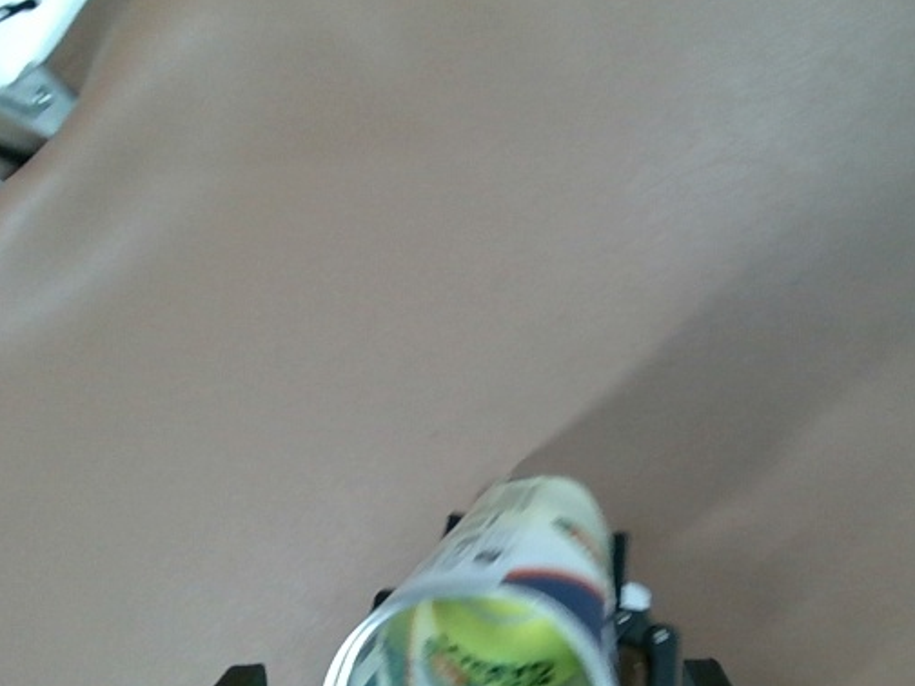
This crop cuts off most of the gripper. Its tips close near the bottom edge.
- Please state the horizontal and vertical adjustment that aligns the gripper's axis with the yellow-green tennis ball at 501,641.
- right: 4mm, down: 34mm
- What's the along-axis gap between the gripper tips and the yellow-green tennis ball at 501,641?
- 93mm
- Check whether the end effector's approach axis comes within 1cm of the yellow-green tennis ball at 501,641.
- no
